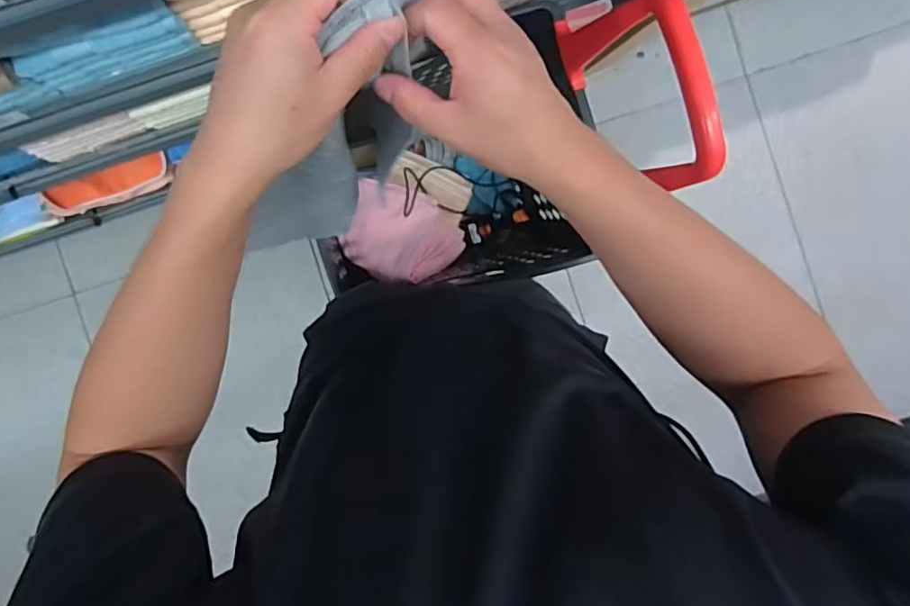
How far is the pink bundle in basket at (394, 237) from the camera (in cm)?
111.7
